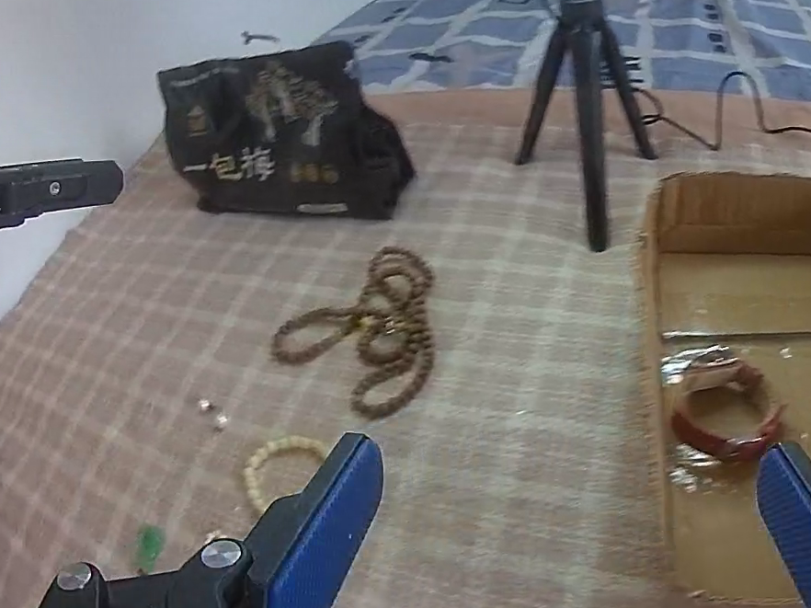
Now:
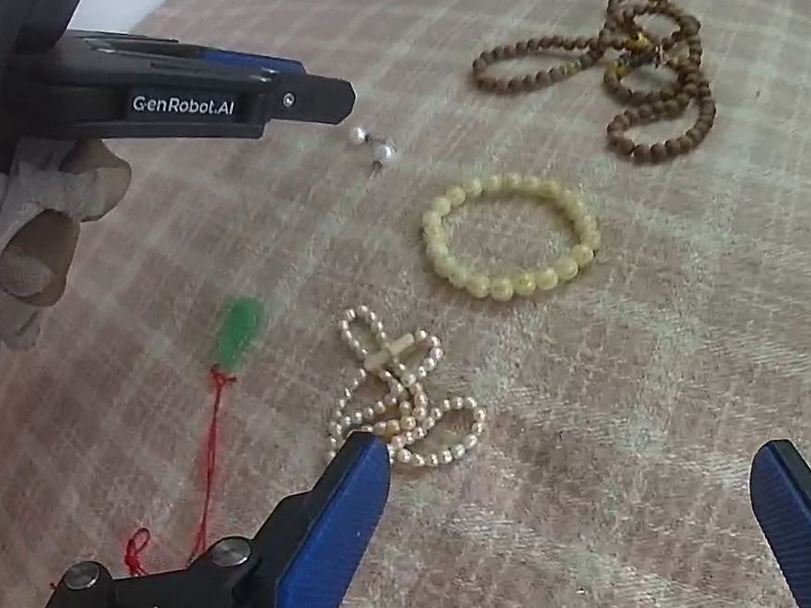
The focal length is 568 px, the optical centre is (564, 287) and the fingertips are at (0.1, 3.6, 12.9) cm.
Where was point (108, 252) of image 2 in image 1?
[57, 486]
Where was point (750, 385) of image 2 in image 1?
[433, 570]
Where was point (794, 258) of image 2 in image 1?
[469, 478]
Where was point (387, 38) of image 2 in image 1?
[221, 308]
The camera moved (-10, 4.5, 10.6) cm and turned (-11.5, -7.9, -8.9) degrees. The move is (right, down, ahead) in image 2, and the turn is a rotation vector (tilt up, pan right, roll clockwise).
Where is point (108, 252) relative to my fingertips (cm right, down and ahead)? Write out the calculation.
Match in image 1: (57, 486)
Lens distortion: too large to triangulate
Depth by eye: about 21.6 cm
Right of the camera: about -22.9 cm
Down from the camera: about -1.7 cm
Offset = (right, down, depth) - fingertips = (-22.9, -1.7, 21.6) - (0.1, 3.6, 12.9) = (-23.0, -5.3, 8.7) cm
Between the fingers? no
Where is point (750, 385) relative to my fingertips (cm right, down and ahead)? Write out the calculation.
Match in image 1: (433, 570)
Lens distortion: too large to triangulate
Depth by eye: about 16.4 cm
Right of the camera: about 5.7 cm
Down from the camera: about 3.0 cm
Offset = (right, down, depth) - fingertips = (5.7, 3.0, 16.4) - (0.1, 3.6, 12.9) = (5.6, -0.6, 3.5) cm
Between the fingers? no
